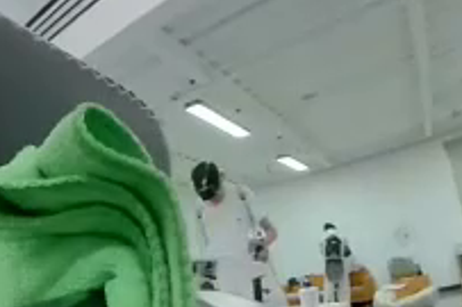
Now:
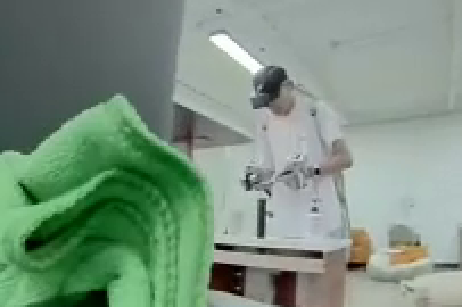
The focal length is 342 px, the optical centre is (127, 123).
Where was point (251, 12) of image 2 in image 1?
[224, 79]
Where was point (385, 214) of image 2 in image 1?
[383, 249]
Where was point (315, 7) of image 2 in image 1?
[283, 67]
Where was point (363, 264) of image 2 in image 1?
[368, 303]
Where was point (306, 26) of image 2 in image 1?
[277, 84]
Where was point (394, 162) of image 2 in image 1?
[382, 196]
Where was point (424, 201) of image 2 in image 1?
[417, 229]
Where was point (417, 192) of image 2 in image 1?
[409, 221]
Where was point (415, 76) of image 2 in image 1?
[388, 112]
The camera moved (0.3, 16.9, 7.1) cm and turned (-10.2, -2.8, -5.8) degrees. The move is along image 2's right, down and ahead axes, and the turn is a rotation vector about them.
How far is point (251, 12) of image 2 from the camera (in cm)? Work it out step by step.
Match in image 1: (224, 79)
Lens distortion: too large to triangulate
Estimated depth ≈ 330.3 cm
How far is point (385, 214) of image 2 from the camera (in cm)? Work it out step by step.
Match in image 1: (383, 249)
Lens distortion: too large to triangulate
Estimated depth ≈ 540.1 cm
